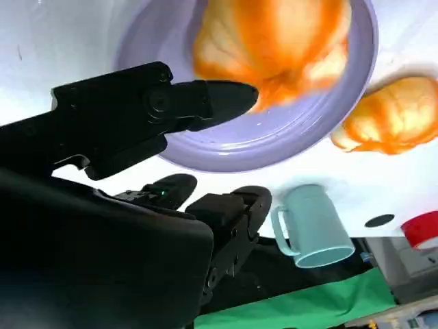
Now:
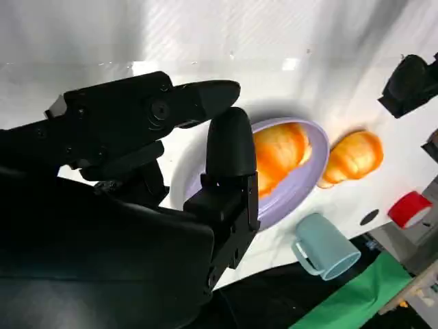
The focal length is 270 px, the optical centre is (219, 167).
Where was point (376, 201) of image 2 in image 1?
[397, 205]
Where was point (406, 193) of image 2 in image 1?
[434, 209]
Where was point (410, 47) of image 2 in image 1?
out of view
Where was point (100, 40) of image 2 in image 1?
out of view
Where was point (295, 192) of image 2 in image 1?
[298, 135]
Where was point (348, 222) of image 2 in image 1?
[353, 213]
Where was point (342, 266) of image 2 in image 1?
[324, 258]
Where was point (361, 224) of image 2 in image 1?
[365, 225]
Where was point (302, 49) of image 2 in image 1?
out of view
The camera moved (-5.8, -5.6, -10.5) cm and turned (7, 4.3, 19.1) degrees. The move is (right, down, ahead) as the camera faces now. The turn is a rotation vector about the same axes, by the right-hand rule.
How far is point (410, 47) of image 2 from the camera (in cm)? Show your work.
In image 1: out of view, so can't triangulate
Depth by eye ≈ 31.4 cm
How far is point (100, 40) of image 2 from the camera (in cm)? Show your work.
In image 1: out of view, so can't triangulate
Depth by eye ≈ 16.9 cm
